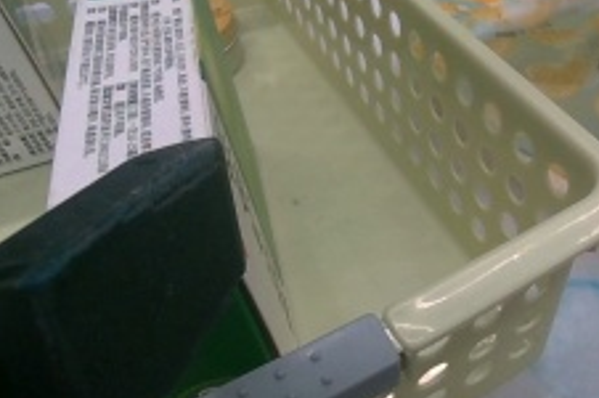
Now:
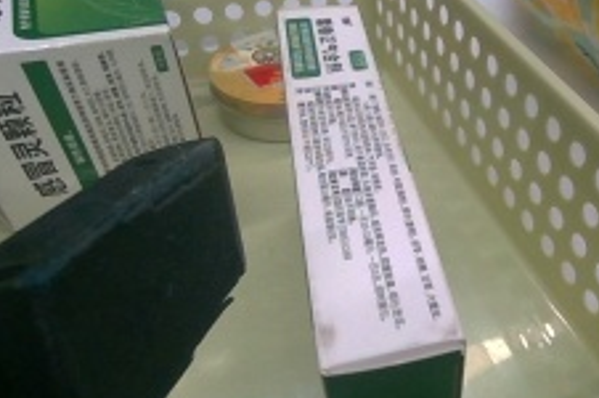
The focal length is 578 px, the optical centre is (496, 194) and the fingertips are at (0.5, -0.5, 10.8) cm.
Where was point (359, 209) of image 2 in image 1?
[129, 121]
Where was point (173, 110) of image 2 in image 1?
[9, 67]
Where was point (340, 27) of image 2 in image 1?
out of view
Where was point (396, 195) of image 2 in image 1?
[177, 104]
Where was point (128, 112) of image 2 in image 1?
out of view
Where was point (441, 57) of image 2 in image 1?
out of view
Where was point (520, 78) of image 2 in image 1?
out of view
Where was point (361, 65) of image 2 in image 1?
out of view
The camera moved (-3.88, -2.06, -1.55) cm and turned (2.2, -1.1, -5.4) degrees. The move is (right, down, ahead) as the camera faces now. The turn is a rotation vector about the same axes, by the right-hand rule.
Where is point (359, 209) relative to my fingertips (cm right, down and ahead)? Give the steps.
In image 1: (129, 121)
Lens distortion: small
With the camera's turn undone = (129, 121) rotated by (-2.2, 1.1, 5.4) degrees = (153, 111)
Parallax in x = 153 - 359 = -206 px
Pixels from centre = 153 - 496 = -343 px
Depth = (focal length * move right - pixels from centre * move ahead) / parallax = (578 * (-3.88) - (-343) * (-1.55)) / (-206) = (-2242.64 - 531.65) / (-206) = -2774.29 / (-206) = 13.5 cm
Right of the camera = (x - centre x) * depth / focal length = (359 - 496) * 13.5 / 578 = -3.2 cm
Down from the camera = (y - centre y) * depth / focal length = (209 - 194) * 13.5 / 578 = 0.4 cm
Offset = (right, down, depth) - fingertips = (-3.2, 0.4, 13.5) - (0.5, -0.5, 10.8) = (-3.7, 0.9, 2.7) cm
If I closed now, would that point be between the fingertips? no
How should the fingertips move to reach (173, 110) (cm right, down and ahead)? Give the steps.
In image 1: (9, 67)
Lens distortion: small
With the camera's turn undone = (9, 67) rotated by (-2.2, 1.1, 5.4) degrees = (45, 48)
Parallax in x = 45 - 173 = -128 px
Pixels from centre = 45 - 496 = -451 px
Depth = (focal length * move right - pixels from centre * move ahead) / parallax = (578 * (-3.88) - (-451) * (-1.55)) / (-128) = (-2242.64 - 699.05) / (-128) = -2941.69 / (-128) = 23.0 cm
Right of the camera ~ -13.0 cm
Down from the camera ~ -3.4 cm
Offset = (right, down, depth) - fingertips = (-13.0, -3.4, 23.0) - (0.5, -0.5, 10.8) = (-13.5, -2.9, 12.2) cm
If I closed now, would that point be between the fingertips? no
